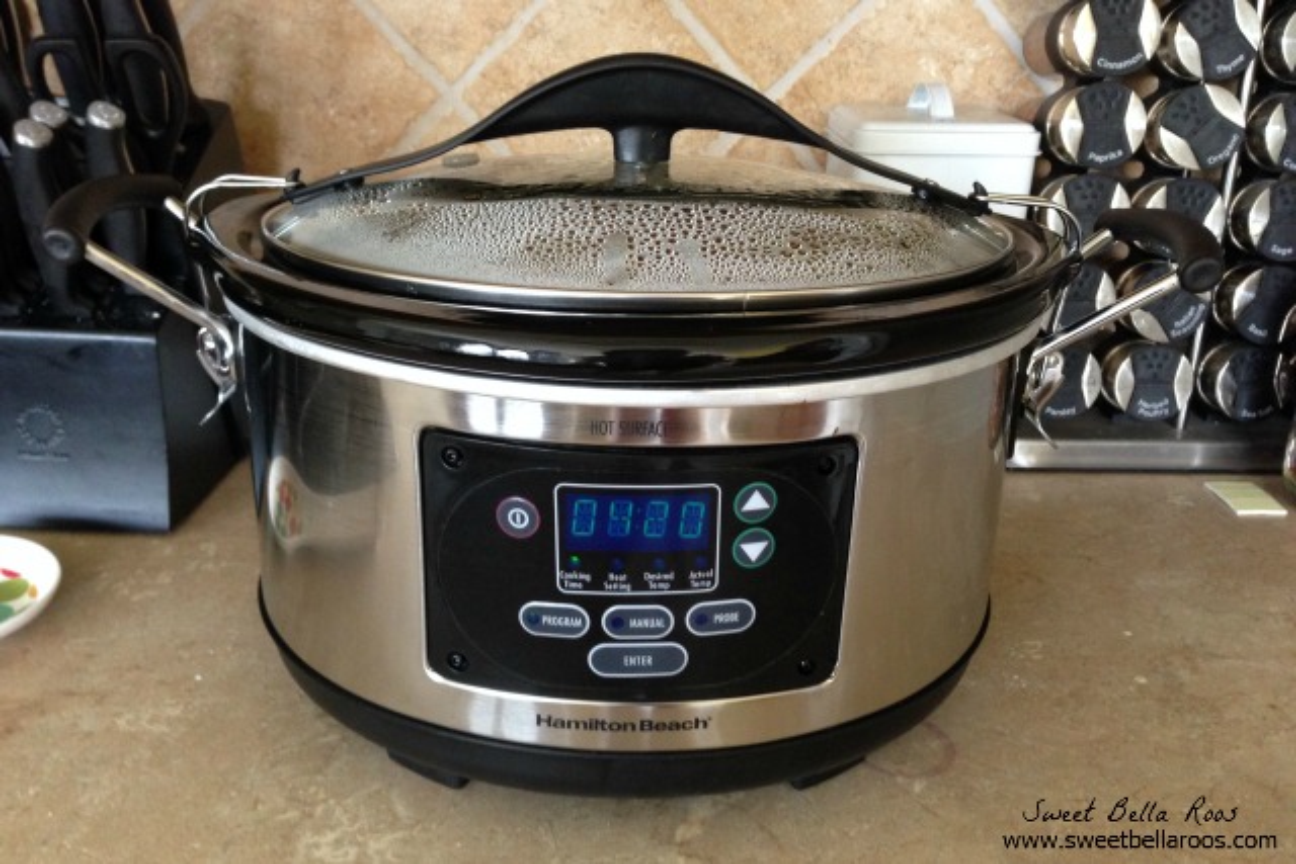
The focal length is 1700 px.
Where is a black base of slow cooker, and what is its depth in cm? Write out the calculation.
Position in the image: (614, 767)
Edge pixels: (292, 676), (912, 725)
Apparent size = sqrt((912 - 292)^2 + (725 - 676)^2) = 622 px
Actual size: about 23.8 cm
Depth = focal length * actual size / apparent size = 1700 * 23.8 / 622 = 65.0 cm
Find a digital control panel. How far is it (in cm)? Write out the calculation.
Position in the image: (636, 565)
Edge pixels: (426, 565), (843, 565)
Apparent size = 843 - 426 = 417 px
Actual size: about 15.3 cm
Depth = focal length * actual size / apparent size = 1700 * 15.3 / 417 = 62.4 cm
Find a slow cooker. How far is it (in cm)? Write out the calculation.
Position in the image: (622, 436)
Edge pixels: (55, 249), (1205, 282)
Apparent size = sqrt((1205 - 55)^2 + (282 - 249)^2) = 1150 px
Actual size: about 42.9 cm
Depth = focal length * actual size / apparent size = 1700 * 42.9 / 1150 = 63.4 cm
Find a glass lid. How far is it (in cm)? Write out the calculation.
Position in the image: (626, 235)
Edge pixels: (262, 223), (1009, 235)
Apparent size = sqrt((1009 - 262)^2 + (235 - 223)^2) = 747 px
Actual size: about 28.7 cm
Depth = focal length * actual size / apparent size = 1700 * 28.7 / 747 = 65.3 cm
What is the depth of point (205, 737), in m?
0.718
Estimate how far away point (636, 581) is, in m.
0.619
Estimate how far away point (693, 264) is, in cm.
62.0
